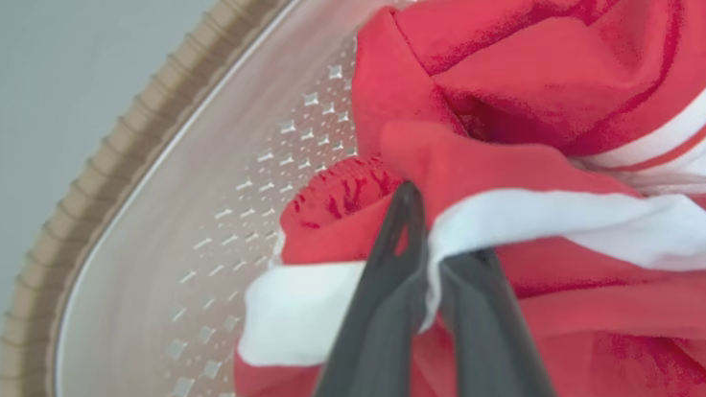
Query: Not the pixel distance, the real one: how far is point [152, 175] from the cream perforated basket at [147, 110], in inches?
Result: 0.9
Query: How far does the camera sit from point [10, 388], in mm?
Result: 136
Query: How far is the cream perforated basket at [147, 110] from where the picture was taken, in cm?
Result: 12.6
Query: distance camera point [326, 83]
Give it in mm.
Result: 160
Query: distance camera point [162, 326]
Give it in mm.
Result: 174
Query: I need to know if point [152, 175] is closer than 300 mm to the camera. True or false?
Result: True.
